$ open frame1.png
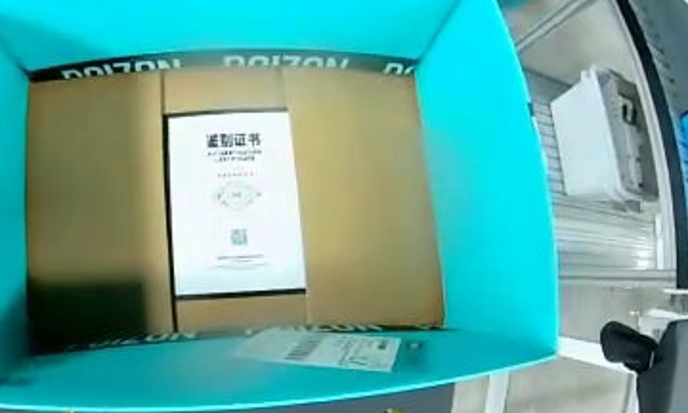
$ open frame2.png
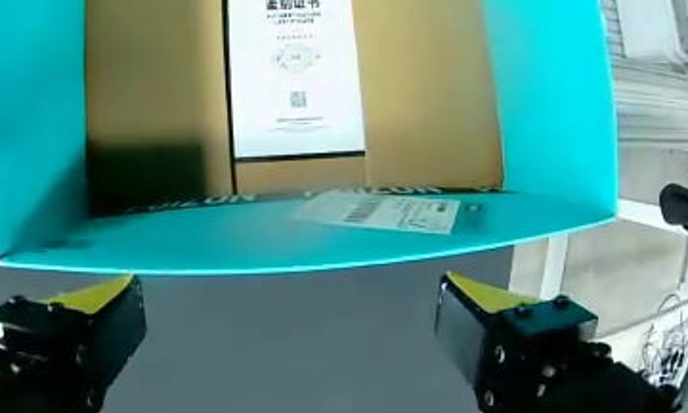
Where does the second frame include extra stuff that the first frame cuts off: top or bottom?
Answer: bottom
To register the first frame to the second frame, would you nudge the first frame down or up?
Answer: up
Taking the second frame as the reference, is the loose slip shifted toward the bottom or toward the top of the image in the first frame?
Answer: toward the bottom
